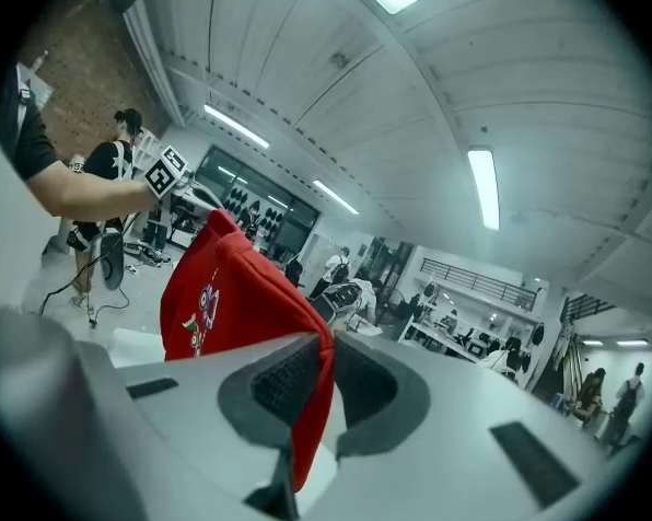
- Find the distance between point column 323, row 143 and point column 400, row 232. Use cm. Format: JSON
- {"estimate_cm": 296.7}
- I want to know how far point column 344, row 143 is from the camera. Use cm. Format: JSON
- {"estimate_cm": 196.4}
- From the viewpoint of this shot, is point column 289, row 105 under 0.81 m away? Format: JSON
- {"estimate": false}
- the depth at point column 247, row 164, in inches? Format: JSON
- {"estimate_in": 145.6}
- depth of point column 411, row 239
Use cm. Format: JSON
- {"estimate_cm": 401.2}
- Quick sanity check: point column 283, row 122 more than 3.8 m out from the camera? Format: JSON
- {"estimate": false}
